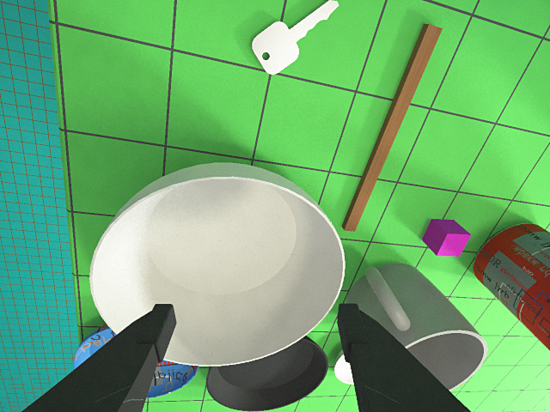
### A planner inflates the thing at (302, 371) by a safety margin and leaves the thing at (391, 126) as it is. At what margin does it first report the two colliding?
About 3.9 inches

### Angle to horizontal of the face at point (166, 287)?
About 47°

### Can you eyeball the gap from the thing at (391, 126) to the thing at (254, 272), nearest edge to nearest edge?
About 1.0 inches

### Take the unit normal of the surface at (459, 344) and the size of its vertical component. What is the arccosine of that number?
About 88°

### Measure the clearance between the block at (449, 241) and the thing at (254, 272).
About 3.5 inches

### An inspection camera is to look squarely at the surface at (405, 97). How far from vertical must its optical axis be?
About 1°

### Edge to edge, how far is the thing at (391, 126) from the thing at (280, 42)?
About 2.0 inches

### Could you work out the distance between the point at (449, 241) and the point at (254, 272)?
About 5.7 inches

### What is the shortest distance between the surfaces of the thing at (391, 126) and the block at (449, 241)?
About 2.4 inches

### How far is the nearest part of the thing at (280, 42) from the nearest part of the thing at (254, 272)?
About 2.0 inches

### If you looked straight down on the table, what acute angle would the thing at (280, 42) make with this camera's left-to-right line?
About 33°

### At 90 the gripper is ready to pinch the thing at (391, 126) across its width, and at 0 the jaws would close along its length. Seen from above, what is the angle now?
About 75°

